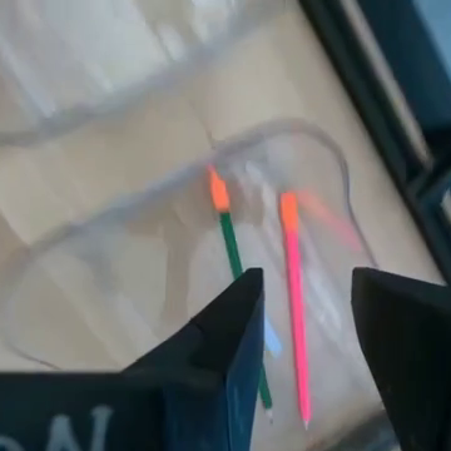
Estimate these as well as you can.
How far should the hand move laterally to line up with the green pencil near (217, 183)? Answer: About 1.7 inches to the left, I think.
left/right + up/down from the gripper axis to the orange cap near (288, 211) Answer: It's 0.3 inches to the right and 1.6 inches down in the gripper's frame.
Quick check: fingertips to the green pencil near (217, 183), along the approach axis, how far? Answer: Roughly 7.1 inches.
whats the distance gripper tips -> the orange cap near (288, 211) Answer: roughly 7.5 inches
